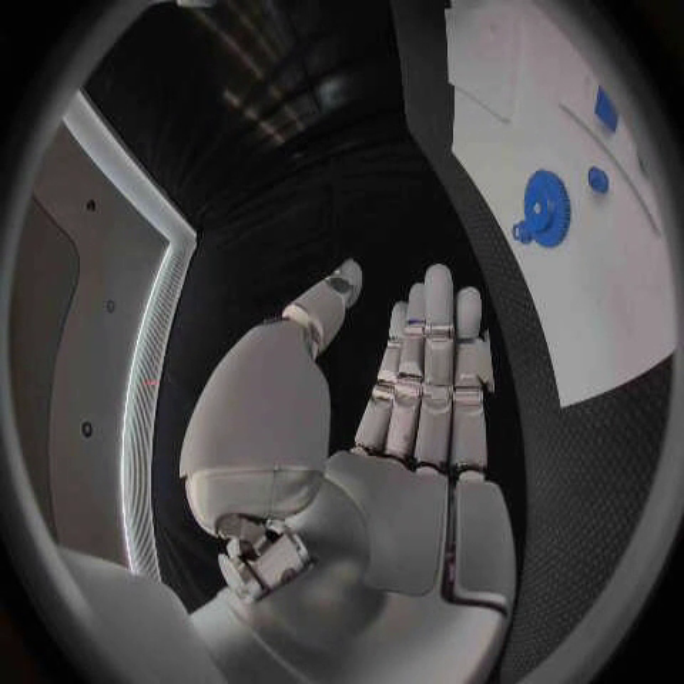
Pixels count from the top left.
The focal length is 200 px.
- How far off is point 265,287 from whoever took this picture? Write numbers in words.
- ninety-six centimetres
- How far off is point 516,365 from whoever took this picture? Write numbers in words.
- twenty-three centimetres
- How far off is point 278,175 from whoever took this picture? Write numbers in words.
- one hundred seventeen centimetres
- How far off is point 201,365 from whoever took this picture? Write numbers in words.
- ninety-nine centimetres
